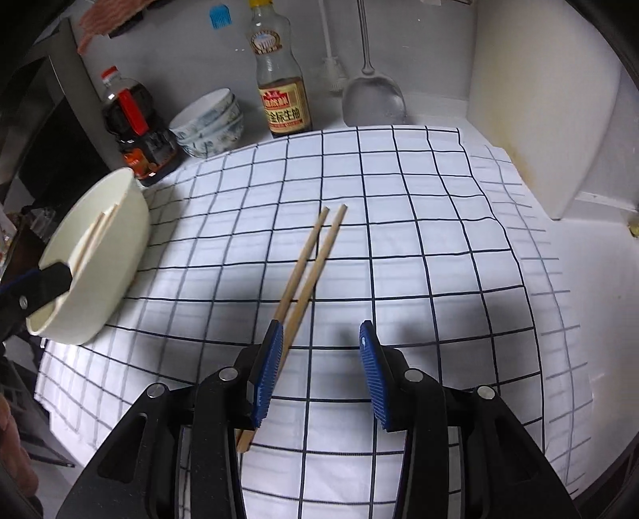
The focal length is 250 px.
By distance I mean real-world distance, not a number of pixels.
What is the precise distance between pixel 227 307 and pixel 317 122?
330 mm

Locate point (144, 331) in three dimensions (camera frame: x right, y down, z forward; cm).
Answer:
(-18.1, 6.1, 20.2)

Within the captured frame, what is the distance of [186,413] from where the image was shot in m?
0.064

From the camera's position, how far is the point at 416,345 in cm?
16.4

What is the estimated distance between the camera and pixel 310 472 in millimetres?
126

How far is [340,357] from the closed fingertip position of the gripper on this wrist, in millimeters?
49

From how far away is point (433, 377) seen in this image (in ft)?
0.490

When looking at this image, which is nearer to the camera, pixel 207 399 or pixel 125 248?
pixel 207 399

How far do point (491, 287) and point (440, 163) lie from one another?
170 mm

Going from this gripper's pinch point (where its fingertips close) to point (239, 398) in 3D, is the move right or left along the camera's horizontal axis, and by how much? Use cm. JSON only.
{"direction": "left", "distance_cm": 2.7}

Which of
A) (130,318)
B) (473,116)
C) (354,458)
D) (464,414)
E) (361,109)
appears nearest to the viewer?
(464,414)

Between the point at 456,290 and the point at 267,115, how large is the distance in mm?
335

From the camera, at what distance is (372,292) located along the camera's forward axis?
0.193 m

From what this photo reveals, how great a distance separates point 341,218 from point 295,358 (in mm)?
138

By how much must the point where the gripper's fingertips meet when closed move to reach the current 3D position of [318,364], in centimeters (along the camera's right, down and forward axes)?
(-0.2, 3.0, 4.0)

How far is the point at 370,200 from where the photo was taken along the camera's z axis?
0.801 ft

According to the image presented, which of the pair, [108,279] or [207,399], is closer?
[207,399]

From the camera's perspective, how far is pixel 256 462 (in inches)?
5.20

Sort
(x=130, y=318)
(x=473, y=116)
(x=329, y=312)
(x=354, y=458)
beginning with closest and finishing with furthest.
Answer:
(x=354, y=458) → (x=329, y=312) → (x=130, y=318) → (x=473, y=116)

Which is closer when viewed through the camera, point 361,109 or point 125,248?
point 125,248

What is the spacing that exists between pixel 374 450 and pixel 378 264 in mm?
146

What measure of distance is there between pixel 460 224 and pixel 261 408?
0.744ft

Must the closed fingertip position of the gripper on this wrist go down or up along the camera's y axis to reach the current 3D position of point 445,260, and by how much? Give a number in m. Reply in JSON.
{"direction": "up", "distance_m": 0.047}

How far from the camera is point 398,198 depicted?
0.240m

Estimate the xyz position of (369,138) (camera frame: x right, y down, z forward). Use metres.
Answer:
(0.063, -0.173, 0.282)

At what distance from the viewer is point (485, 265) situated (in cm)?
18.3

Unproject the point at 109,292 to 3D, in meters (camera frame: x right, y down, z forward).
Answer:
(-0.235, 0.023, 0.198)
